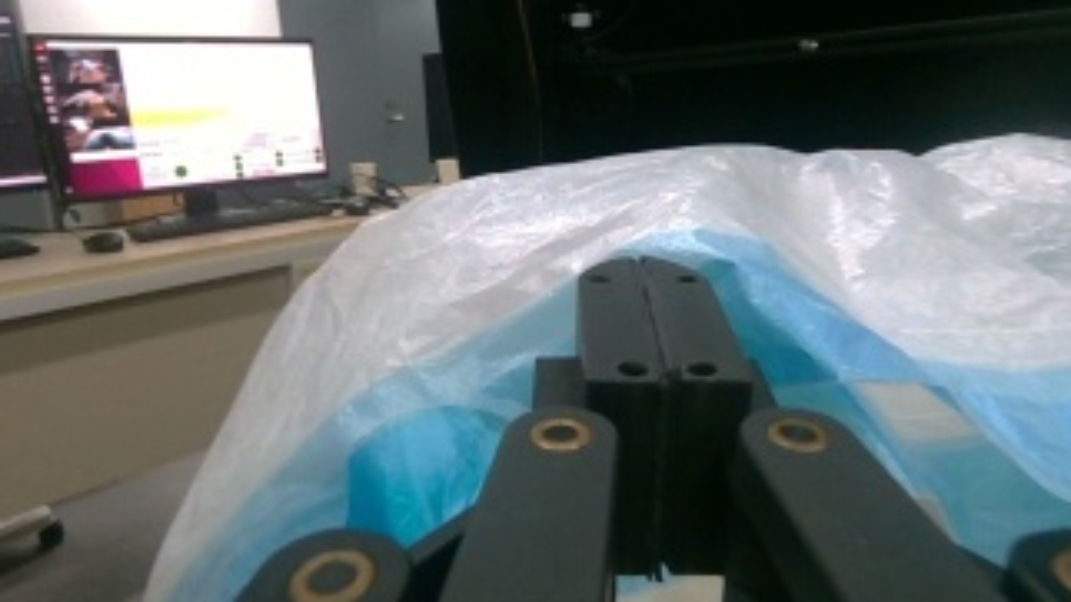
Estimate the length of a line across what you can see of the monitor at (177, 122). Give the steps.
Actual size ~ 34.8 cm
Edges: (176, 194), (179, 38)
Size in pixels = sqrt((179 - 176)**2 + (194 - 38)**2) = 156 px
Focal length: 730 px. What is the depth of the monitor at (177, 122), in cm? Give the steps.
Depth = focal length * actual size / size in pixels = 730 * 34.8 / 156 = 162.8 cm
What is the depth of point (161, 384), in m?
1.360
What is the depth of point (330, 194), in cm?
189.3
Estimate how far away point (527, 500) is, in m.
0.065
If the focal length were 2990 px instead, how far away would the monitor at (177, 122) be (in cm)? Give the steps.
Depth = focal length * actual size / size in pixels = 2990 * 34.8 / 156 = 667.0 cm
